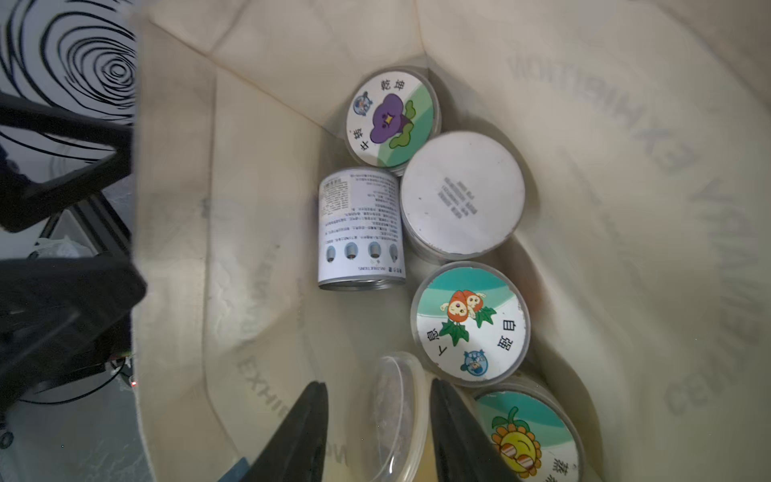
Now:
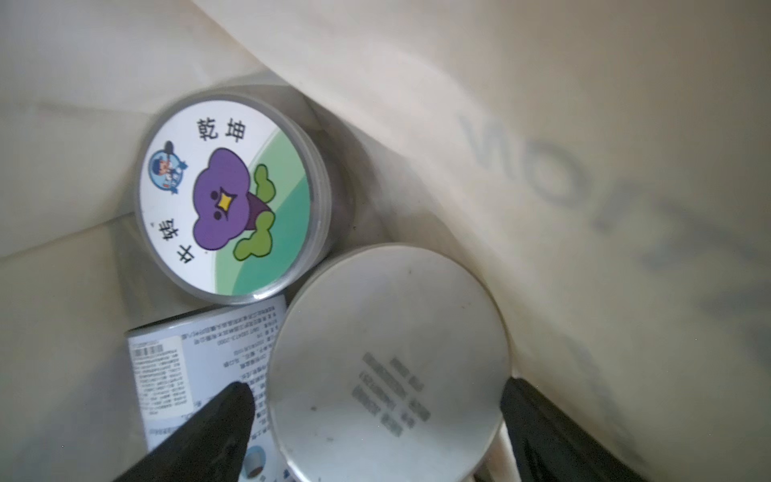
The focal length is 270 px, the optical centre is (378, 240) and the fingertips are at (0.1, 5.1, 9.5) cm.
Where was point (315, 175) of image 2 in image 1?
[436, 107]
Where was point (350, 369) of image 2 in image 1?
[437, 183]
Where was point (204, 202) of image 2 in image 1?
[378, 120]
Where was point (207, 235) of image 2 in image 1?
[377, 135]
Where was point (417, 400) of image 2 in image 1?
[470, 203]
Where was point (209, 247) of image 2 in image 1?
[376, 142]
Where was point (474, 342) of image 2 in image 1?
[504, 180]
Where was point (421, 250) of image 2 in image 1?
[477, 134]
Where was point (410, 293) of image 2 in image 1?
[470, 153]
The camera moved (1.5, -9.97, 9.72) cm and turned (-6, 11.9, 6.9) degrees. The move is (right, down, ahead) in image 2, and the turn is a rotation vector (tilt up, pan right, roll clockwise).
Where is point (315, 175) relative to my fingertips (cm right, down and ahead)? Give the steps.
Match in image 1: (436, 107)
Lens distortion: small, but non-square pixels can throw off triangulation
Depth by eye ≈ 11.3 cm
Right of the camera ≈ -2.6 cm
Down from the camera ≈ -2.5 cm
From the fingertips = (right, down, depth) - fingertips = (-2.6, -2.5, 11.3) - (0.1, 5.1, 9.5) = (-2.7, -7.6, 1.8) cm
Would the fingertips close on that exact spot? no
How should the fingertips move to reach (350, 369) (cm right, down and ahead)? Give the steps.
Match in image 1: (437, 183)
Lens distortion: small, but non-square pixels can throw off triangulation
Depth by eye ≈ 8.1 cm
Right of the camera ≈ -0.8 cm
Down from the camera ≈ 3.6 cm
From the fingertips = (right, down, depth) - fingertips = (-0.8, 3.6, 8.1) - (0.1, 5.1, 9.5) = (-0.9, -1.5, -1.4) cm
Would the fingertips close on that exact spot? no
